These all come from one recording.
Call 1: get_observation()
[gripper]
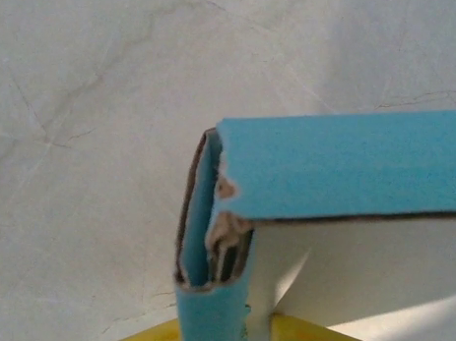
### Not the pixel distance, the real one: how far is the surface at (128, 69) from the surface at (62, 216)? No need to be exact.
roughly 2 inches

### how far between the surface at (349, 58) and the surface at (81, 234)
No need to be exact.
roughly 4 inches

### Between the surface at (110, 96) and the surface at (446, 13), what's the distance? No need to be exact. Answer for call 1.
roughly 5 inches

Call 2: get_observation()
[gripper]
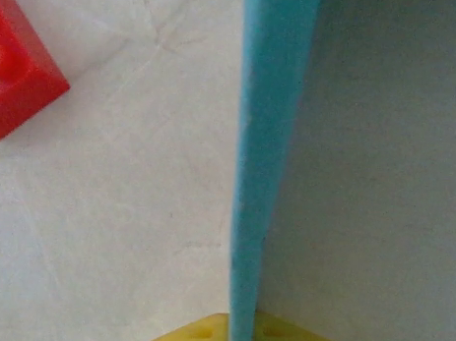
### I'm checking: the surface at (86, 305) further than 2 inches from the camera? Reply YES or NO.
YES

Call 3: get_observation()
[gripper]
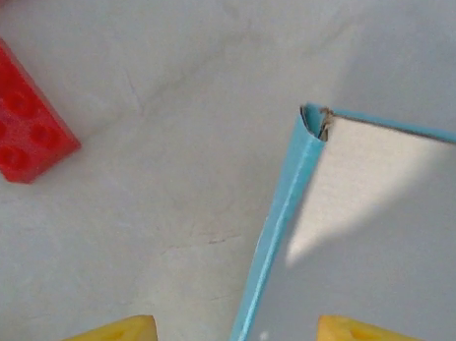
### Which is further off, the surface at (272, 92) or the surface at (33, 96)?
the surface at (272, 92)

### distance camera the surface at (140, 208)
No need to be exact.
roughly 7 inches

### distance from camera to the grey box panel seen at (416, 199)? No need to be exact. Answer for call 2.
roughly 4 inches

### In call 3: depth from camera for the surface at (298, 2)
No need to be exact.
roughly 8 inches

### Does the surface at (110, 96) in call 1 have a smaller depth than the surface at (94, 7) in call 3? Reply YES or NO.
YES

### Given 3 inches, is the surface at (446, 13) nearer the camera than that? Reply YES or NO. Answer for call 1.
NO

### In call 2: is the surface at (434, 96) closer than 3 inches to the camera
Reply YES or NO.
NO

